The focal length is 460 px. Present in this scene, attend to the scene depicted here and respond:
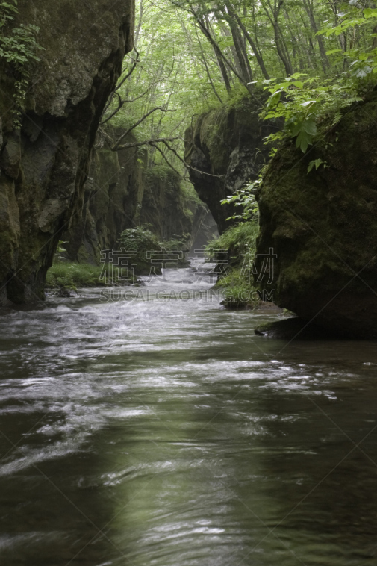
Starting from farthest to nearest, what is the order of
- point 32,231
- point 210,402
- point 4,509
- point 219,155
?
1. point 219,155
2. point 32,231
3. point 210,402
4. point 4,509

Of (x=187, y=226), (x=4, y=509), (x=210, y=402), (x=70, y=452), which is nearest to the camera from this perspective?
(x=4, y=509)

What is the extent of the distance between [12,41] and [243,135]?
11.0 metres

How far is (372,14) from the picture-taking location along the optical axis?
507cm

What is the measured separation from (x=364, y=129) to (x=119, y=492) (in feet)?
15.8

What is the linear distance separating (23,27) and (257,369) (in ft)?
27.6

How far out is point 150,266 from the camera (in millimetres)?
25452

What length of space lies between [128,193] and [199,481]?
24591 millimetres

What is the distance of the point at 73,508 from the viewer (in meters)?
1.87

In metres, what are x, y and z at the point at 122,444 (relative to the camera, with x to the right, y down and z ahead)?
(-0.37, 0.90, 2.56)

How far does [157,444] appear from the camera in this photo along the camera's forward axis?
255cm

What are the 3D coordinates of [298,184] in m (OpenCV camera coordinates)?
(1.36, -1.22, 5.66)

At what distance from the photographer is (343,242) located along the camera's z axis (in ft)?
17.7

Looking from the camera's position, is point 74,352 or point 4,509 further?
point 74,352

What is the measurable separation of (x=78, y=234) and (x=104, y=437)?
18.0 m

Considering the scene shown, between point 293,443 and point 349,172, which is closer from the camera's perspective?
point 293,443

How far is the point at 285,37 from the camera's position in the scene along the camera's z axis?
51.9 ft

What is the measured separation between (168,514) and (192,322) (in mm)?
6261

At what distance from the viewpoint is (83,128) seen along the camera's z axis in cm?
1086

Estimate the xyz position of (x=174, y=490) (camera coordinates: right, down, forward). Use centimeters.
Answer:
(-6, 91, 203)

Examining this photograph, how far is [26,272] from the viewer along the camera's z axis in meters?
9.99

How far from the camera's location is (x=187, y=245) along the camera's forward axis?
135 feet

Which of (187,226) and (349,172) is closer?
(349,172)
